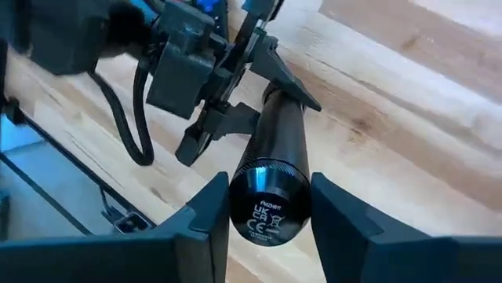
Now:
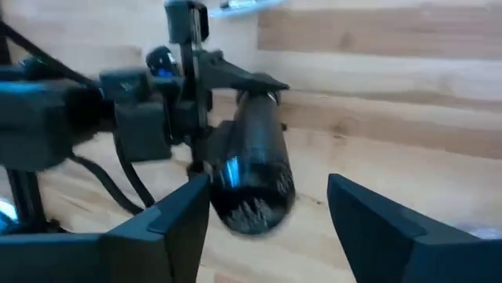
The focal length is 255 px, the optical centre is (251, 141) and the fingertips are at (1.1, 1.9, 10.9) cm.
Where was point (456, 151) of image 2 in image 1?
[454, 187]
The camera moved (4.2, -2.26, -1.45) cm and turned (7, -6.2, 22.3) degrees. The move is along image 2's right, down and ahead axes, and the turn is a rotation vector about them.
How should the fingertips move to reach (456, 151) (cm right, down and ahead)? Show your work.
Match in image 1: (454, 187)
Lens distortion: small
Without the rotation = (454, 187) rotated by (-7, 6.2, -22.3) degrees = (515, 129)
Disparity in x = 515 − 456 = 59 px
Pixels from centre = 515 − 251 = 264 px
Depth = (focal length × move right − pixels from centre × move ahead) / disparity = (255 × 4.2 − 264 × (-1.45)) / 59 = (1071 − (-382.8)) / 59 = 1453.8 / 59 = 24.6 cm
Right of the camera ≈ 20.0 cm
Down from the camera ≈ 1.0 cm
From the fingertips = (right, down, depth) − fingertips = (20.0, 1.0, 24.6) − (1.1, 1.9, 10.9) = (18.9, -0.9, 13.7) cm
Would the fingertips close on that exact spot? no
